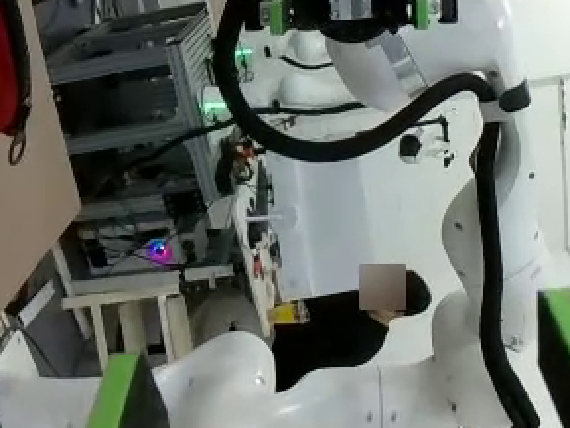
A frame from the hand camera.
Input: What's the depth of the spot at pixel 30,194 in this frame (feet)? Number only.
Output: 3
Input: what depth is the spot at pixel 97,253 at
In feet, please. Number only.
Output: 10
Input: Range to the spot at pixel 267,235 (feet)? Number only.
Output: 9
